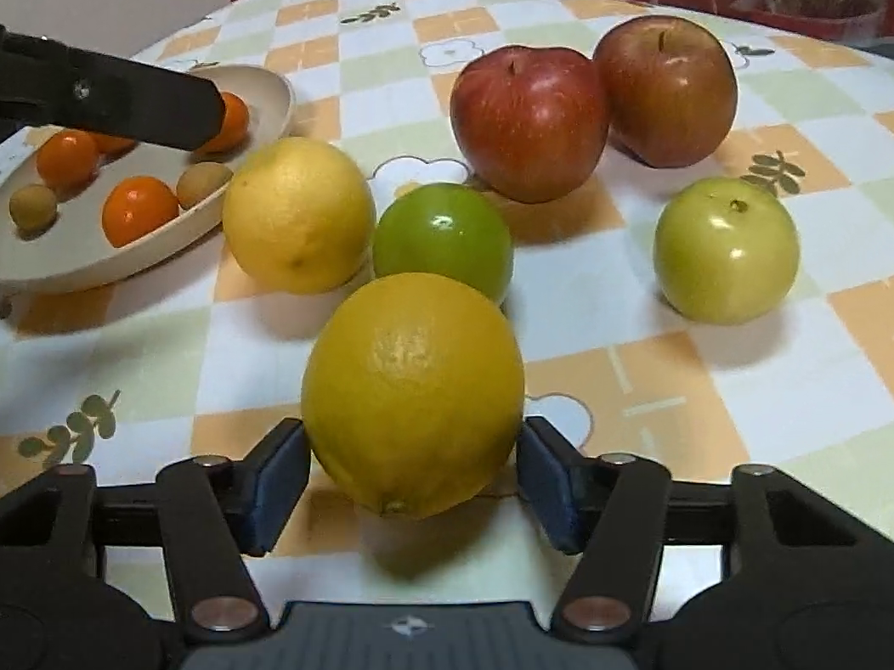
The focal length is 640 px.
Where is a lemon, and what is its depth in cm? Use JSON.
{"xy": [415, 384], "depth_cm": 12.0}
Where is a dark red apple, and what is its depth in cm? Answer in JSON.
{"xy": [529, 112], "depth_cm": 21.5}
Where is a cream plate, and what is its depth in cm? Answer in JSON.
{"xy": [84, 269], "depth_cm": 24.3}
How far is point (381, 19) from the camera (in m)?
0.452
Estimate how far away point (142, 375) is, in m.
0.224
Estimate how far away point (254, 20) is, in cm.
52.2
